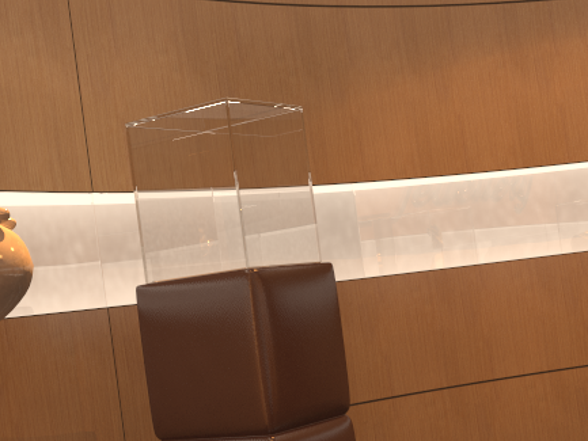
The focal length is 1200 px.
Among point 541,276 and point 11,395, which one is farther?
point 541,276

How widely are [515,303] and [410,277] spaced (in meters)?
0.54

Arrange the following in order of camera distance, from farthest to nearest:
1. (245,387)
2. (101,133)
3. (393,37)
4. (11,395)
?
(393,37), (101,133), (11,395), (245,387)

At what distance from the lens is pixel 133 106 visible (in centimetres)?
442

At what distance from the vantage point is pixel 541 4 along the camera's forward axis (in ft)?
18.2

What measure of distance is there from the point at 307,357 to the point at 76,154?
45.5 inches

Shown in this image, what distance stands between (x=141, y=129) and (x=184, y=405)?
85 cm

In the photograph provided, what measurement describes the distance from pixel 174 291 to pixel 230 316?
221 mm

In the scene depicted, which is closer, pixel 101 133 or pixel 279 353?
pixel 279 353

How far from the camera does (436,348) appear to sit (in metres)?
5.19

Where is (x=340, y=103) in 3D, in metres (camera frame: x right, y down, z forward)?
(0.19, -0.49, 5.10)

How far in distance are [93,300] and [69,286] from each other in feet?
0.37

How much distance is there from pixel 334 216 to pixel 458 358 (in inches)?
33.5

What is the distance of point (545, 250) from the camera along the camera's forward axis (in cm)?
543

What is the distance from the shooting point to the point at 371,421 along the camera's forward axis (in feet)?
16.4

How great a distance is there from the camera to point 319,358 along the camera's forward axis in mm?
3659

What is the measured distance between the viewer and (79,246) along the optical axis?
411 cm

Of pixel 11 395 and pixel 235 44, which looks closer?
pixel 11 395

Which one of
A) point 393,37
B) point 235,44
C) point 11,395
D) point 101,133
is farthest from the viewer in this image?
point 393,37

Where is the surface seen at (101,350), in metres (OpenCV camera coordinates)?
(-0.66, 0.45, 4.11)

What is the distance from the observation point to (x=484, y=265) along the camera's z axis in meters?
5.33

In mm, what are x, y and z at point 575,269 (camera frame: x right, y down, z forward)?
(1270, 222, 5451)

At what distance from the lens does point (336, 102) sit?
5.09m
